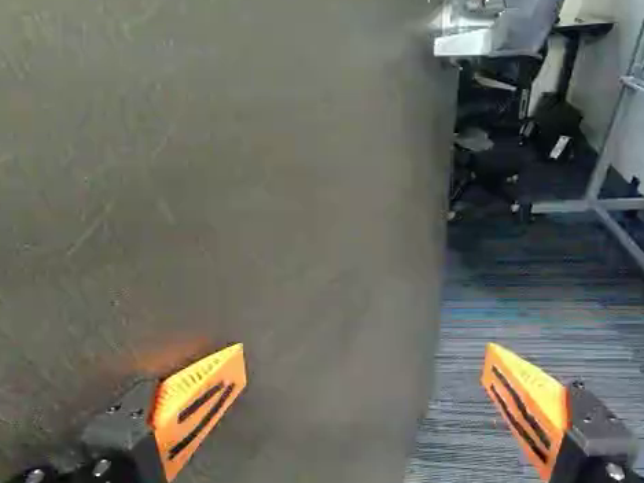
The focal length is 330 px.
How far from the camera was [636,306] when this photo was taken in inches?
44.44

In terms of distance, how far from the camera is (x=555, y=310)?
1185 mm

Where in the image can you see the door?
[206,210]

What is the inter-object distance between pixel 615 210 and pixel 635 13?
1063mm

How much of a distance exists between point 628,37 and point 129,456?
2.657m

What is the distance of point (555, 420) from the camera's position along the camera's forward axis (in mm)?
106

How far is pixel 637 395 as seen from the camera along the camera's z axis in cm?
87.4

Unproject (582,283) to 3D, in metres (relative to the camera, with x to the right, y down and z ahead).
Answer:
(1.103, 0.173, 1.269)

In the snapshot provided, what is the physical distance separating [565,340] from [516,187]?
47.43 inches

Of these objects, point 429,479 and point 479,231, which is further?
point 479,231

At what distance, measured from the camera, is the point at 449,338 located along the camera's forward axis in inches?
46.33

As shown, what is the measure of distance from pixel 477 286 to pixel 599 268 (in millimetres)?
547

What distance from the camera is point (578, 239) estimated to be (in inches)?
58.77

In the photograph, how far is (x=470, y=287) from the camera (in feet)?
4.498

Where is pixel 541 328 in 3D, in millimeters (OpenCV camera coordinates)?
(829, 327, 1132)

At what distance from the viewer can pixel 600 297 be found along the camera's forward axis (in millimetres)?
1196

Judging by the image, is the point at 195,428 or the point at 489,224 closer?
the point at 195,428

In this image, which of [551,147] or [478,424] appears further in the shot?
[551,147]
